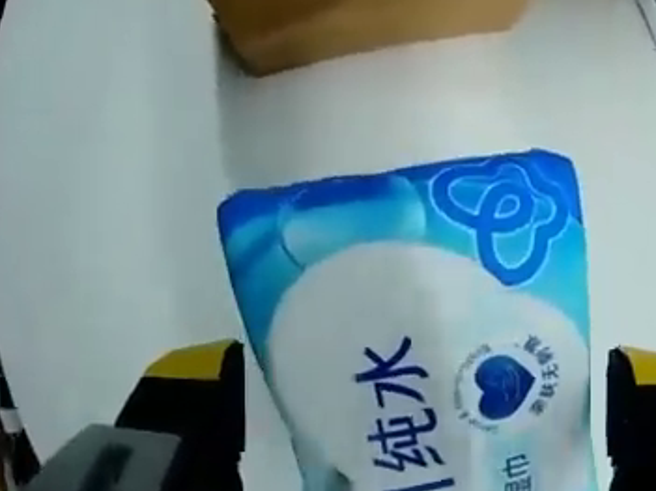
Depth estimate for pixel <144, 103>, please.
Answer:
220mm
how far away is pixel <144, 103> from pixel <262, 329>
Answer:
197mm
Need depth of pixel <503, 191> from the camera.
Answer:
87mm
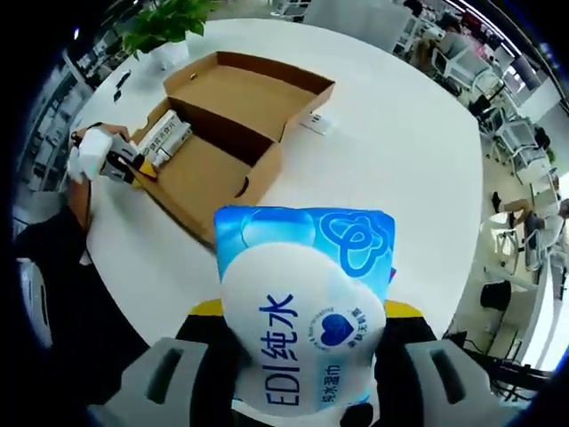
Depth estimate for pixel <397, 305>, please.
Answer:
85mm
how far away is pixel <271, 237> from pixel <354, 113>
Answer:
396mm
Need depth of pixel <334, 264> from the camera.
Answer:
70mm
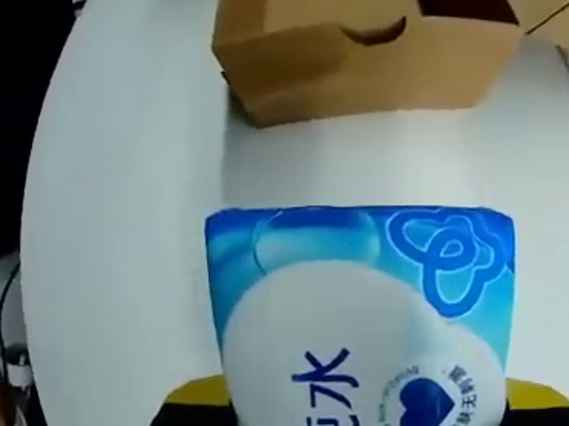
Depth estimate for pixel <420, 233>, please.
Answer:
70mm
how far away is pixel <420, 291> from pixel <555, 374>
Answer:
196mm
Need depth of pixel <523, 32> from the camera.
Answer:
109mm
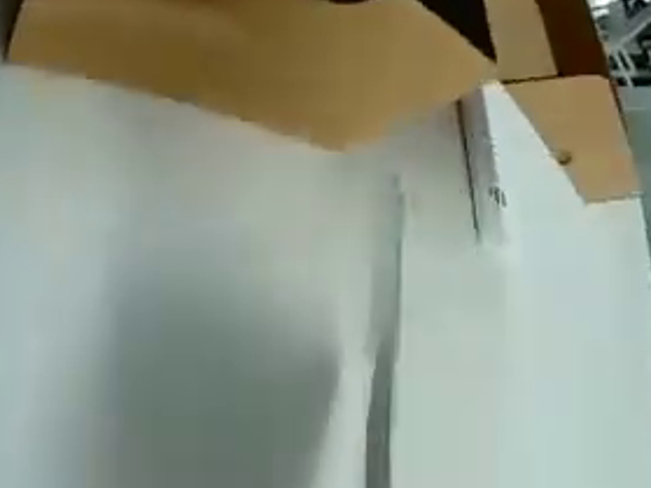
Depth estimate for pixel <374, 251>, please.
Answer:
236mm
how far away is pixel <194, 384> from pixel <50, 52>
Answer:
127mm
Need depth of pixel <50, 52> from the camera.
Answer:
139mm
